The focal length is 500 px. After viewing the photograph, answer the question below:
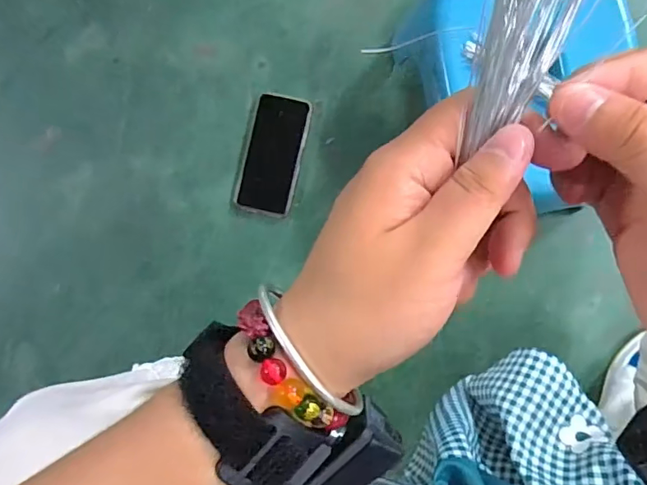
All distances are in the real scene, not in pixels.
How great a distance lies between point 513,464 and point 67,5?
844 millimetres

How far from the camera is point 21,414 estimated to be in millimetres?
312

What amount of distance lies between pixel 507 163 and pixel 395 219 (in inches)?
1.79

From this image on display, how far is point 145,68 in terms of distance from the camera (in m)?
0.741

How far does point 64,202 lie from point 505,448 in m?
0.659

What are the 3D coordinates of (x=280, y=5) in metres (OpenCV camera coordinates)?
(-0.058, -0.326, 0.689)

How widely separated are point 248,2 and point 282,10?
0.202ft

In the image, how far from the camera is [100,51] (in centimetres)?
75.8

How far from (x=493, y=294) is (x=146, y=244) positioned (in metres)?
0.490

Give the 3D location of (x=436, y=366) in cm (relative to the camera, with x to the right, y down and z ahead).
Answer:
(15.5, 17.0, 68.1)

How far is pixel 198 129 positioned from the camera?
0.719 meters

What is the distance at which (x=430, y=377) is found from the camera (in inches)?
26.79

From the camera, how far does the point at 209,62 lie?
72.2cm

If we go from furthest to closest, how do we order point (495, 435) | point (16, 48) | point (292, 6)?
point (16, 48)
point (292, 6)
point (495, 435)

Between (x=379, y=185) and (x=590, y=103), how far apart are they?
0.077 metres

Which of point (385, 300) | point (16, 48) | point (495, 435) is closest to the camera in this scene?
point (385, 300)

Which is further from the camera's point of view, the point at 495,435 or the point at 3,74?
the point at 3,74

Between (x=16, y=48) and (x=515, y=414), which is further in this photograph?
(x=16, y=48)

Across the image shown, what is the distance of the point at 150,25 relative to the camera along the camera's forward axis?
744 millimetres

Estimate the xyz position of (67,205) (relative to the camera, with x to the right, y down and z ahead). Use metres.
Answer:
(-0.370, -0.053, 0.736)

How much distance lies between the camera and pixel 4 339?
757 mm

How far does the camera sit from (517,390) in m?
0.414

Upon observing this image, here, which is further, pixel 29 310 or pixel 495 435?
pixel 29 310
